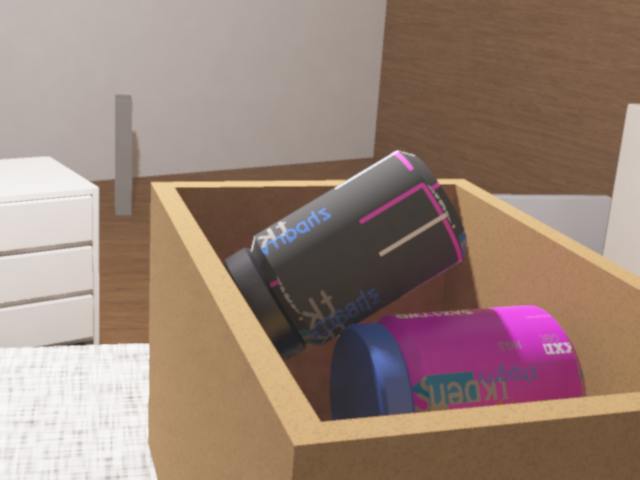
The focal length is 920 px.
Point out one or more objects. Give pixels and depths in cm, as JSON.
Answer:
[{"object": "jar", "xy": [348, 253], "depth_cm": 42.2}]

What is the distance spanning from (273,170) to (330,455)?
398.7 cm

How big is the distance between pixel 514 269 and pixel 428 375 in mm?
138

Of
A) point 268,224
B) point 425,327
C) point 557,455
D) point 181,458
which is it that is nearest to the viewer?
point 557,455

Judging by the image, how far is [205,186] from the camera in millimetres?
531

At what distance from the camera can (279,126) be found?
4280 mm

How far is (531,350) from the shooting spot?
16.39 inches

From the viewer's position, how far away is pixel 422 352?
40.2 centimetres

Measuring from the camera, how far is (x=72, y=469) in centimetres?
54.8

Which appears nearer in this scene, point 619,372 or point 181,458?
point 619,372

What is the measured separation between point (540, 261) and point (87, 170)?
3501 mm

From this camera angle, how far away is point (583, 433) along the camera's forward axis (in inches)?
11.49

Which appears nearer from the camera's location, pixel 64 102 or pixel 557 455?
pixel 557 455

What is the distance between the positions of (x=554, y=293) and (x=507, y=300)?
0.05 m

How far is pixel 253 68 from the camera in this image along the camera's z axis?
13.496ft

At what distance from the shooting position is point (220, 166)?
416.1 centimetres

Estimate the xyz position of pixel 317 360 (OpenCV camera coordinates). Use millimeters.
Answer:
(-2, 77, 588)

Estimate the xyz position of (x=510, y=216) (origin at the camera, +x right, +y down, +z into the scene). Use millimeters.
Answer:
(107, -13, 515)
